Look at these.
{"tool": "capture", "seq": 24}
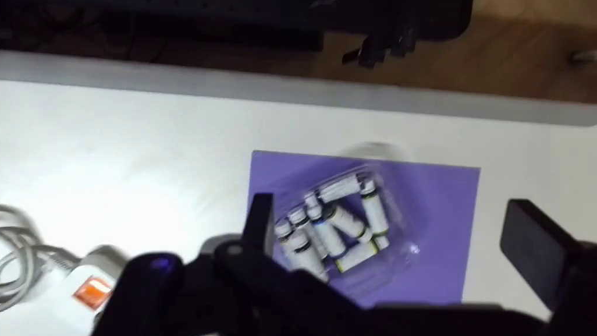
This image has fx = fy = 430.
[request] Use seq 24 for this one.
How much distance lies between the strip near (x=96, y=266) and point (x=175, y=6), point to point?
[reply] 32.4 centimeters
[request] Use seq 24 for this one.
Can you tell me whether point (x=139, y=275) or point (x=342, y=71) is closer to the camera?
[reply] point (x=139, y=275)
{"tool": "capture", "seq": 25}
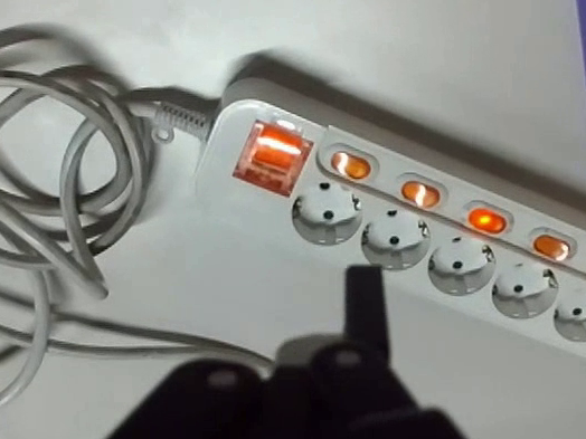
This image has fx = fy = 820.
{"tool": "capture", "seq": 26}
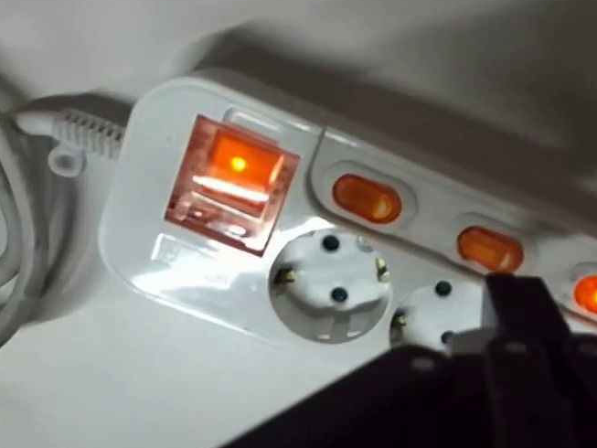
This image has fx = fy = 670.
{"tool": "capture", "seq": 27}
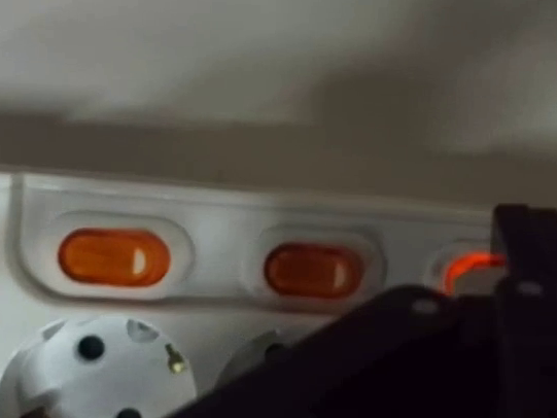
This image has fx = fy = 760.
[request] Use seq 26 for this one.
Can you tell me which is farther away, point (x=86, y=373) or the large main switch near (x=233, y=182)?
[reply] point (x=86, y=373)
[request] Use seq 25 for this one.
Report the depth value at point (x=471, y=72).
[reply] 45.3 centimeters
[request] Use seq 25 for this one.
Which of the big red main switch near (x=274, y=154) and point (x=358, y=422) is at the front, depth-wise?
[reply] point (x=358, y=422)
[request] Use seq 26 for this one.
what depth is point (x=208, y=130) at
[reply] 20.7 centimeters
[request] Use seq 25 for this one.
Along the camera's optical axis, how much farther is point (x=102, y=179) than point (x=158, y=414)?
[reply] 37.7 centimeters
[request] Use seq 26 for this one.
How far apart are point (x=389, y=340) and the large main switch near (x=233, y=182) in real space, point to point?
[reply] 7.1 centimeters
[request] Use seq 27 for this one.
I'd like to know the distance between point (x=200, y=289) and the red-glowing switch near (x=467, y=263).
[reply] 6.0 centimeters
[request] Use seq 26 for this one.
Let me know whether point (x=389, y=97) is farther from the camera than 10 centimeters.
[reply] yep
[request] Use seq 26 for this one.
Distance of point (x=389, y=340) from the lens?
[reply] 21.5 centimeters
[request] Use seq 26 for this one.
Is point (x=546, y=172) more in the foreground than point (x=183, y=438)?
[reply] yep
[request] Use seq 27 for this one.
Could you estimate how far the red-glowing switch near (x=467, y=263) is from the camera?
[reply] 16.9 centimeters
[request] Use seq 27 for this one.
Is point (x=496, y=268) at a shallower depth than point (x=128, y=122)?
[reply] yep
